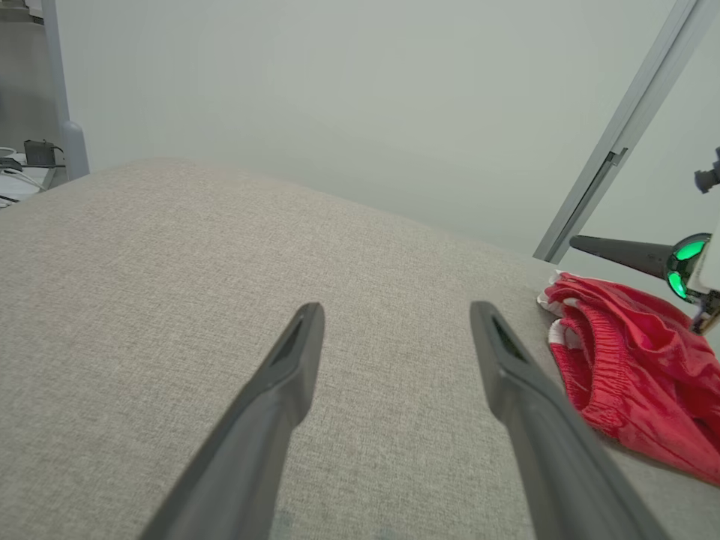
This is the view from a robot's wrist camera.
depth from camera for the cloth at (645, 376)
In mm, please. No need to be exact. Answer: ~207 millimeters
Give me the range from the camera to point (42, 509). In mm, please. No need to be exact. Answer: ~152 millimeters
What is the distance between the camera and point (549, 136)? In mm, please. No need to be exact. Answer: ~618 millimeters
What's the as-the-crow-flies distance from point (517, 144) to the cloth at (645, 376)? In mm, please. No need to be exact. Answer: ~528 millimeters
